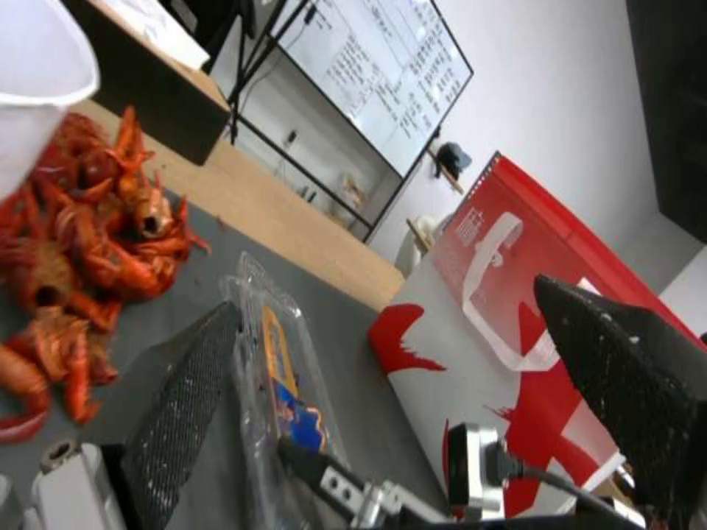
### how far away is the container seen at 283,368 from point 101,376
0.15 metres.

### Measure the straight-line distance from point 581,186 to point 374,224.
2.50 metres.

### What's nearer the camera in this picture, point 356,426 or the container seen at 283,368?
The container seen at 283,368.

### Looking at this photo, what's the depth of point 374,224?
3.20 metres.

### Distance of point 101,376 from the lens?
0.23 metres.

### How far does the camera sit from point 581,186?
3.96 metres.

### Compare point 573,118 with point 116,146: which one is closer to the camera?
Point 116,146.

### the depth at point 322,21?
2.32 metres.

